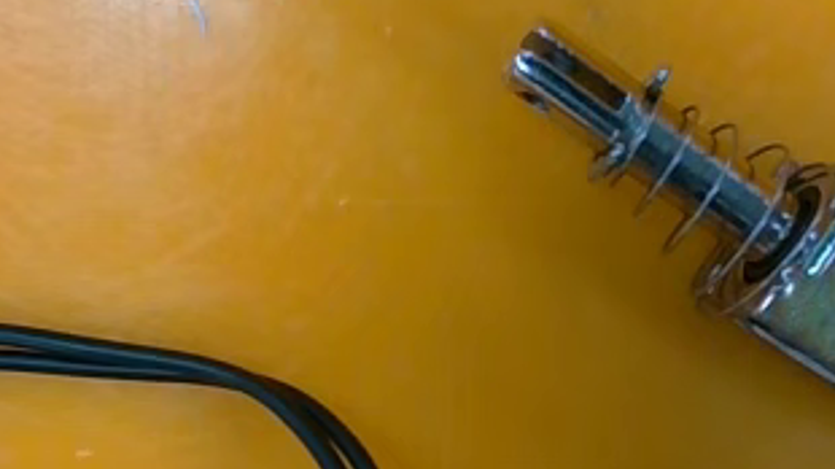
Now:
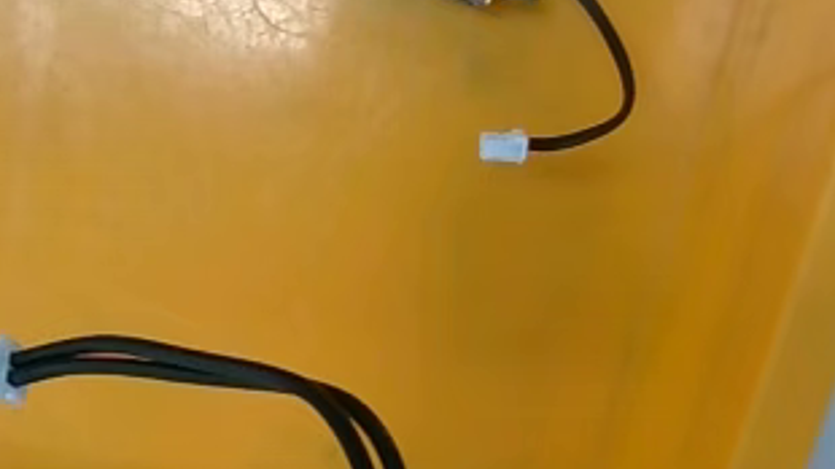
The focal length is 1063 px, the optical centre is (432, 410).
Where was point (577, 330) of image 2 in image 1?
out of view
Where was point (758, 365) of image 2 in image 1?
out of view
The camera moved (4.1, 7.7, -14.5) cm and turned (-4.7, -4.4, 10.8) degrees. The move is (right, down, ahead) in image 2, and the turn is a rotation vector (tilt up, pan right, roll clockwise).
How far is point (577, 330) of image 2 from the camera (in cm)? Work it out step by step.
Same point in image 1: out of view, so can't triangulate
Depth ≈ 26.2 cm
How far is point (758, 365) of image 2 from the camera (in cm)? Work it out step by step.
Same point in image 1: out of view, so can't triangulate
Depth ≈ 20.0 cm
